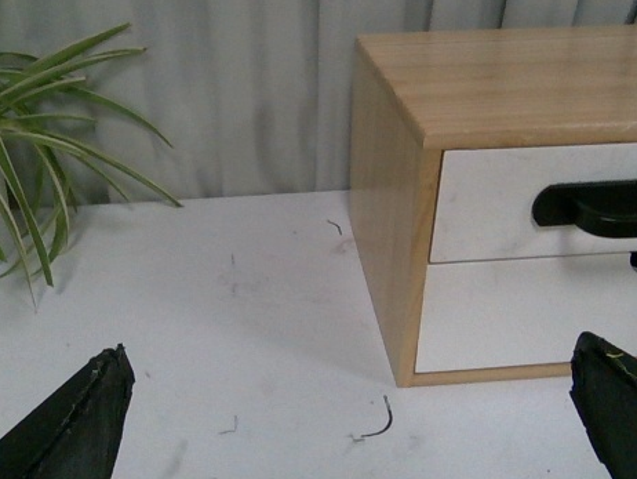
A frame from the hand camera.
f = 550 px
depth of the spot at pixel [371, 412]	40.4 centimetres
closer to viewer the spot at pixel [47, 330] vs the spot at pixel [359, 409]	the spot at pixel [359, 409]
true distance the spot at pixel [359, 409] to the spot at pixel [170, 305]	20.0 centimetres
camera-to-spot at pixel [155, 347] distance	45.3 centimetres
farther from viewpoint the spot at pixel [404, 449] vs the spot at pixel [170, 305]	the spot at pixel [170, 305]
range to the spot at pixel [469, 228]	34.4 centimetres
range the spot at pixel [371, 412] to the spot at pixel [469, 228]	15.4 centimetres
